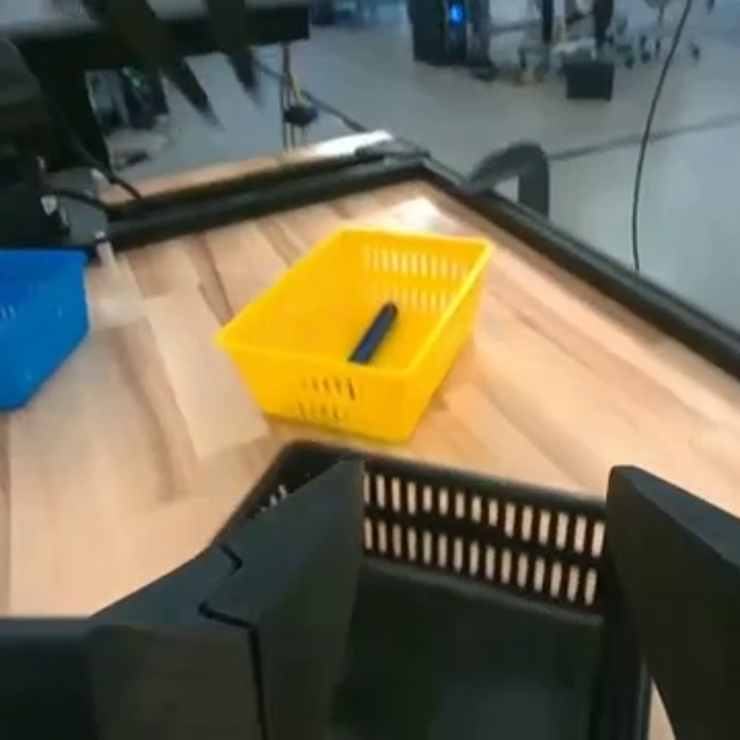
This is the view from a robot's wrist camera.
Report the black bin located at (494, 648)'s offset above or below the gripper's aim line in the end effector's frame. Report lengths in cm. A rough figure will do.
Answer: Shift 14 cm down.
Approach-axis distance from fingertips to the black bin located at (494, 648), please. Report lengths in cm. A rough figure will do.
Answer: 11 cm in the pointing direction.
